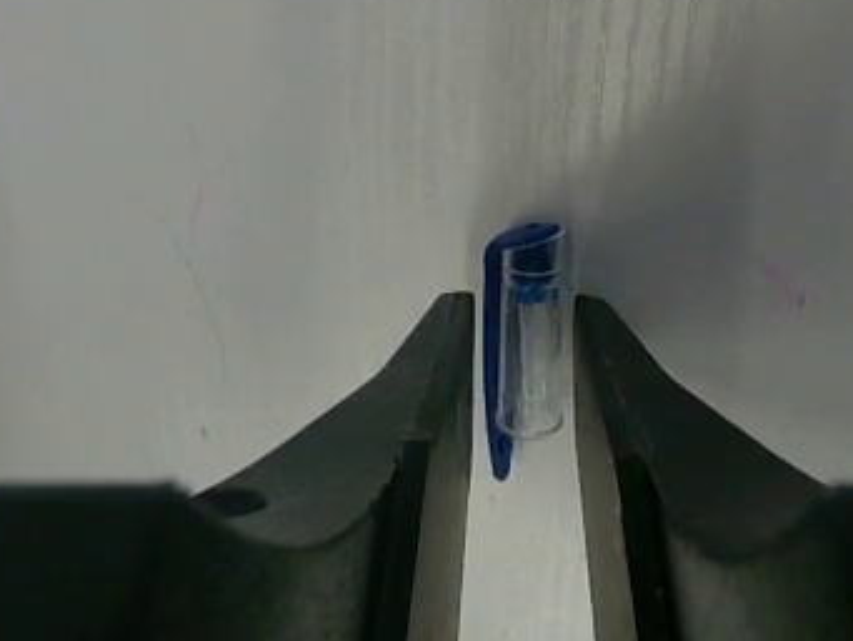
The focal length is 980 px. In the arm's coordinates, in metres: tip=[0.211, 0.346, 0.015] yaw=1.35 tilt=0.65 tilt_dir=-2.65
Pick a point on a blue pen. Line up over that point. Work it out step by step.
Blue pen: at (529, 256)
Going straight down, the gripper lands at: (523, 321)
Error right in the image: about 0.002 m
Error up in the image: about 0.011 m
Image right, in the arm's axes = (cos(yaw), sin(yaw)) = (cos(1.35), sin(1.35)) = (0.219, 0.976)
Image up, in the arm's axes = (-sin(yaw), cos(yaw)) = (-0.976, 0.219)
Move = error right * image right + error up * image up = 0.002 * (0.219, 0.976) + 0.011 * (-0.976, 0.219) = (-0.010, 0.004) m
Target = tip + move = (0.211, 0.346) + (-0.010, 0.004) = (0.201, 0.350) m
Length of the move = sqrt((-0.010)^2 + 0.004^2) = 0.011 m
Lined up already (within 0.02 m)? 0.011 < 0.02, so yes
